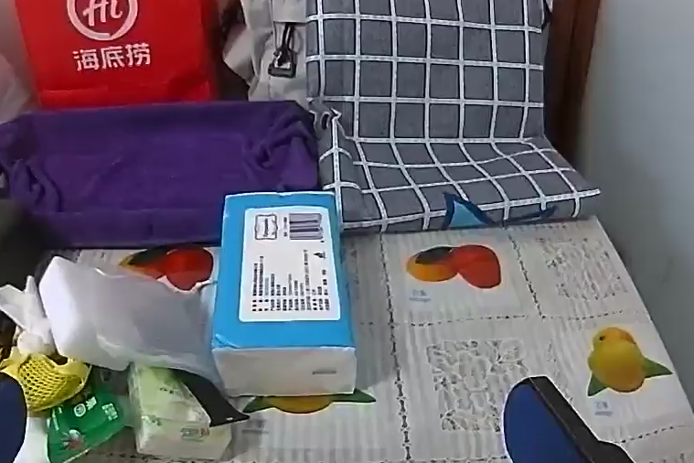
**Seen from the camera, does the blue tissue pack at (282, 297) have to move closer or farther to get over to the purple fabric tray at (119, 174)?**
Farther

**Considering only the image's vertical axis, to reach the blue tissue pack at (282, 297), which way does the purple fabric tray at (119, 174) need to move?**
Down

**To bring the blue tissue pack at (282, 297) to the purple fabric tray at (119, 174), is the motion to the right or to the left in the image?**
Left

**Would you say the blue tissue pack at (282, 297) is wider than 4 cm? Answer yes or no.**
Yes

